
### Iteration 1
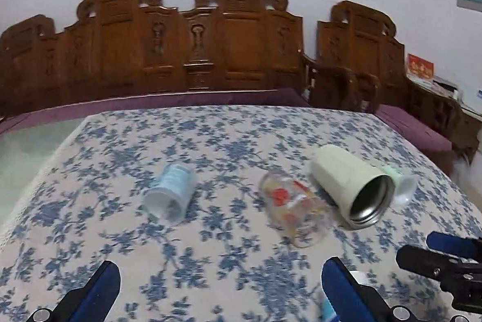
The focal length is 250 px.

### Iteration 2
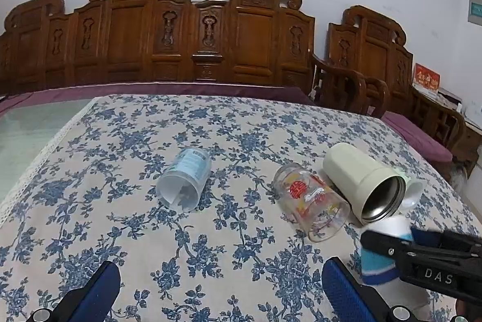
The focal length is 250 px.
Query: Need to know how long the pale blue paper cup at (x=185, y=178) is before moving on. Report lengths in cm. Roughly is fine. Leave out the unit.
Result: 9
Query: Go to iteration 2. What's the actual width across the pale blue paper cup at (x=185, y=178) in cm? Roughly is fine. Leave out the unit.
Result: 5
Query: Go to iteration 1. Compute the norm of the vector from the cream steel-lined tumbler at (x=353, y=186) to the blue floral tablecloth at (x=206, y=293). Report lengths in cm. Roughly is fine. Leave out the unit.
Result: 23
